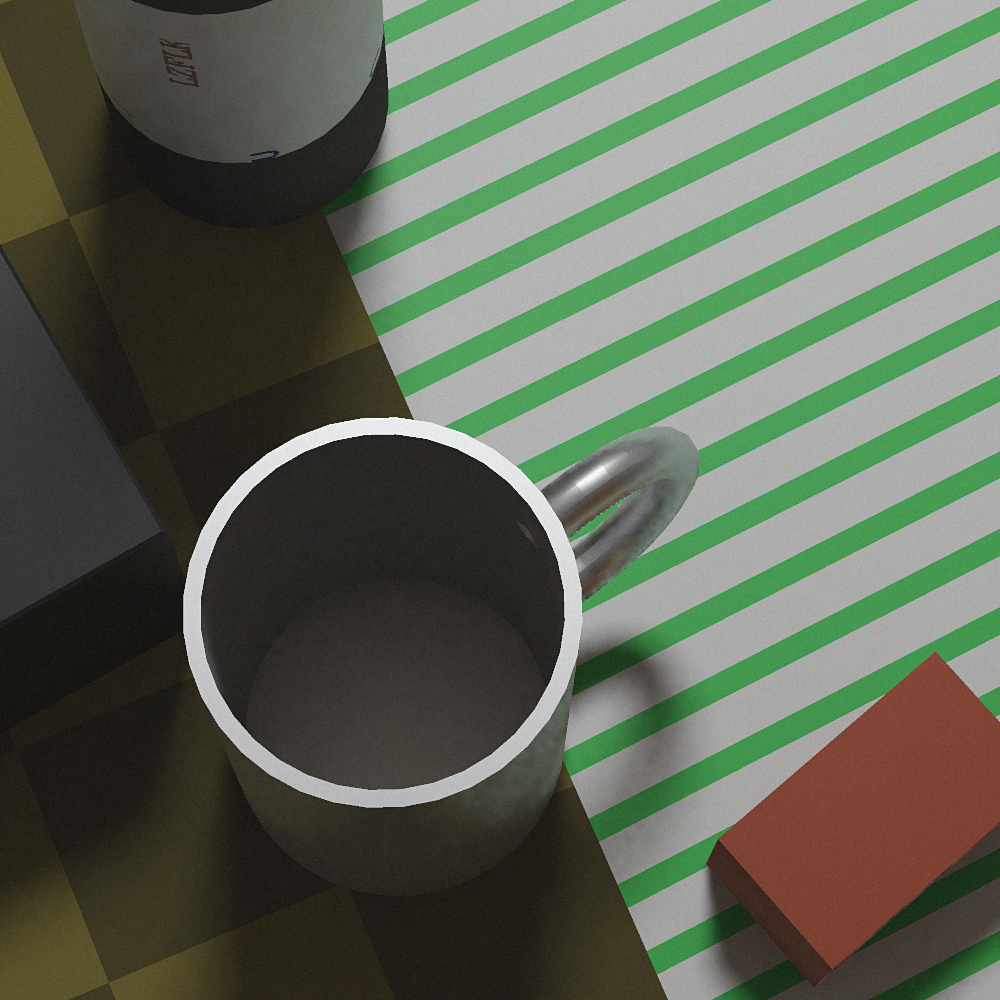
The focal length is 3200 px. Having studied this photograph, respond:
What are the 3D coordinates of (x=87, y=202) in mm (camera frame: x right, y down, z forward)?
(-88, -64, 684)

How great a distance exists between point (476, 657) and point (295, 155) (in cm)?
10.9

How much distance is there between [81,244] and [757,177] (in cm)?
14.5

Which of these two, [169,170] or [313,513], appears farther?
[169,170]

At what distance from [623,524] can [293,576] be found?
0.214 feet

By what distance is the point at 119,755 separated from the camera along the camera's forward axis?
0.654 m

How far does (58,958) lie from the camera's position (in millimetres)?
644

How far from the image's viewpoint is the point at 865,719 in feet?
2.043

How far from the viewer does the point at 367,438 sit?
55.6 centimetres

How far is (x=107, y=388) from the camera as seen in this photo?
0.674 meters

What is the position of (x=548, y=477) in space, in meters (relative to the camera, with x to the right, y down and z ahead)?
(0.010, -0.005, 0.670)

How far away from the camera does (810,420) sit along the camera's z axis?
0.674 metres

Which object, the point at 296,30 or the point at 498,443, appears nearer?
the point at 296,30

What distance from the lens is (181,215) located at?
684 mm

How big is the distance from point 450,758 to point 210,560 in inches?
4.57

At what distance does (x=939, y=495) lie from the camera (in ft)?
2.198

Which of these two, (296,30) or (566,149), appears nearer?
(296,30)
